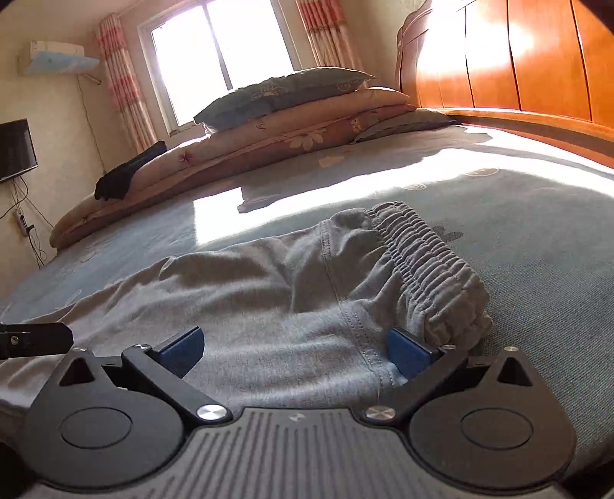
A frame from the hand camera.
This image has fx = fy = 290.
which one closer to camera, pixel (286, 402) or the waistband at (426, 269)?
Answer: pixel (286, 402)
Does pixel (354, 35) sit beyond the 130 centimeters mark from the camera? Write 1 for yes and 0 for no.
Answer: 1
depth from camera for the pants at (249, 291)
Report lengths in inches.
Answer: 9.6 inches
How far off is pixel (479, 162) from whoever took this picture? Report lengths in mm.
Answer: 405 millimeters
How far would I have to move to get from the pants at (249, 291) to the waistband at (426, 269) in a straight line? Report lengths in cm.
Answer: 14.8 centimeters
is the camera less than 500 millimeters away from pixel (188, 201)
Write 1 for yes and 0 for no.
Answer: 0
